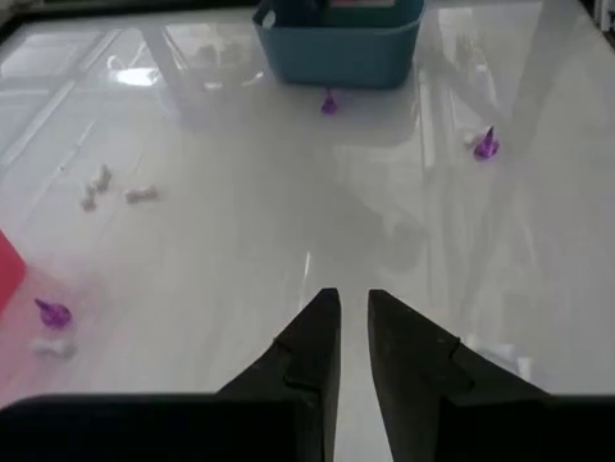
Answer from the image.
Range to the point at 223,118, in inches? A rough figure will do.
15 in.

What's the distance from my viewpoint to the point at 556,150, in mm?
314 mm.

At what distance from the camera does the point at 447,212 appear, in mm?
289 mm.

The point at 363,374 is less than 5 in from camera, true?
No.

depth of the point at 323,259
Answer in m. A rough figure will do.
0.28 m.

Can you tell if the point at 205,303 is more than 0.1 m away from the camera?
Yes.

